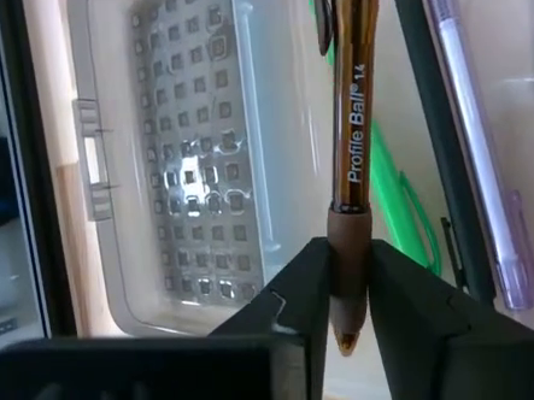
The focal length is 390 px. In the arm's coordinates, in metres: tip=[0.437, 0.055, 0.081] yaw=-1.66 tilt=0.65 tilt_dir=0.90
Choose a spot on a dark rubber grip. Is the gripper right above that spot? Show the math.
Dark rubber grip: at (347, 227)
Going straight down, the gripper lands at: (405, 234)
Error right in the image ≈ 0.007 m, after correcting for the viewing angle (in raw pixels, the point is left of the landing spot)
Error up in the image ≈ 0.009 m
Image right, in the arm's axes = (cos(yaw), sin(yaw)) = (cos(-1.66), sin(-1.66)) = (-0.089, -0.996)
Image up, in the arm's axes = (-sin(yaw), cos(yaw)) = (0.996, -0.089)
Move = error right × image right + error up × image up = 0.007 × (-0.089, -0.996) + 0.009 × (0.996, -0.089) = (0.008, -0.008) m
Goal = tip + move = (0.437, 0.055) + (0.008, -0.008) = (0.445, 0.047) m
Distance to move = √(0.008² + (-0.008)²) = 0.011 m
Lined up (within 0.02 m)? 0.011 < 0.02, so yes
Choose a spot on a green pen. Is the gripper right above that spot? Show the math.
Green pen: at (412, 212)
Going straight down, the gripper lands at: (405, 234)
Error right in the image ≈ 0.001 m
Error up in the image ≈ 0.008 m
Image right, in the arm's axes = (cos(yaw), sin(yaw)) = (cos(-1.66), sin(-1.66)) = (-0.089, -0.996)
Image up, in the arm's axes = (-sin(yaw), cos(yaw)) = (0.996, -0.089)
Move = error right × image right + error up × image up = 0.001 × (-0.089, -0.996) + 0.008 × (0.996, -0.089) = (0.008, -0.002) m
Goal = tip + move = (0.437, 0.055) + (0.008, -0.002) = (0.445, 0.053) m
Distance to move = √(0.008² + (-0.002)²) = 0.008 m
Lined up (within 0.02 m)? 0.008 < 0.02, so yes
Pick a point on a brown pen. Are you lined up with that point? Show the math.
Brown pen: at (353, 87)
Going straight down, the gripper lands at: (405, 234)
Error right in the image ≈ 0.011 m, after correcting for the viewing angle (in raw pixels, the point is left of the landing spot)
Error up in the image ≈ 0.041 m
Image right, in the arm's axes = (cos(yaw), sin(yaw)) = (cos(-1.66), sin(-1.66)) = (-0.089, -0.996)
Image up, in the arm's axes = (-sin(yaw), cos(yaw)) = (0.996, -0.089)
Move = error right × image right + error up × image up = 0.011 × (-0.089, -0.996) + 0.041 × (0.996, -0.089) = (0.040, -0.015) m
Goal = tip + move = (0.437, 0.055) + (0.040, -0.015) = (0.477, 0.040) m
Distance to move = √(0.040² + (-0.015)²) = 0.043 m
Lined up (within 0.02 m)? 0.043 ≥ 0.02, so no
